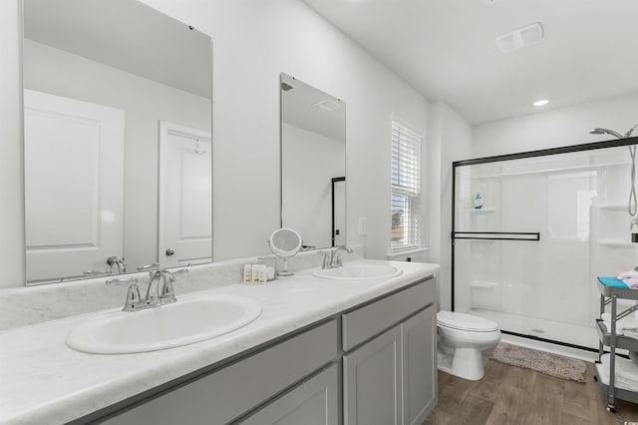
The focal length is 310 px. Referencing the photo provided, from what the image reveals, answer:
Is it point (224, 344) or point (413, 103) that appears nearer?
point (224, 344)

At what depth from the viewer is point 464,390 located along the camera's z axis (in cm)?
217

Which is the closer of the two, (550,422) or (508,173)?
(550,422)

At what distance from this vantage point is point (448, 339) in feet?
7.57

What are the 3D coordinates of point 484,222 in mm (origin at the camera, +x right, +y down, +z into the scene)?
(1872, 118, 3445)

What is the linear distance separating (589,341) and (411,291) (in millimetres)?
2420

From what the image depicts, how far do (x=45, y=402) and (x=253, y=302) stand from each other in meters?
0.57

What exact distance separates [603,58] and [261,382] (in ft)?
11.0

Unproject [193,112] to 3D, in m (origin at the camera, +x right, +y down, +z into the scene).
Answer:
(-0.53, -0.42, 1.29)

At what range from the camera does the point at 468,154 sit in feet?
13.1

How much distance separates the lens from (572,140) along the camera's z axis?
342cm

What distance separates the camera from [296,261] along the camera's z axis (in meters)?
1.68

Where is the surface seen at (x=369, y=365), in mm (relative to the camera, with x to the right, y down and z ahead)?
(206, 627, 1252)

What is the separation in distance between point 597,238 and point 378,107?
2490 millimetres

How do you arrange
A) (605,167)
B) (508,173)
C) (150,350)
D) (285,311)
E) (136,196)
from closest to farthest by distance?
(150,350) → (285,311) → (136,196) → (605,167) → (508,173)

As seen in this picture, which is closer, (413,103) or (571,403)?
(571,403)

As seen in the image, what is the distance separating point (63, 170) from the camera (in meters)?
0.96

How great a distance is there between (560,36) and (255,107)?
2.21 metres

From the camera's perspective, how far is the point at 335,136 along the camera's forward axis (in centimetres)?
200

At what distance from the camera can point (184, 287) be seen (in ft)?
3.87

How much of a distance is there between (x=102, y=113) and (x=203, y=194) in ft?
1.47

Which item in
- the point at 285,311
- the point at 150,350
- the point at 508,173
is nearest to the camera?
the point at 150,350

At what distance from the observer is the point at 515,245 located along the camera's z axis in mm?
3312
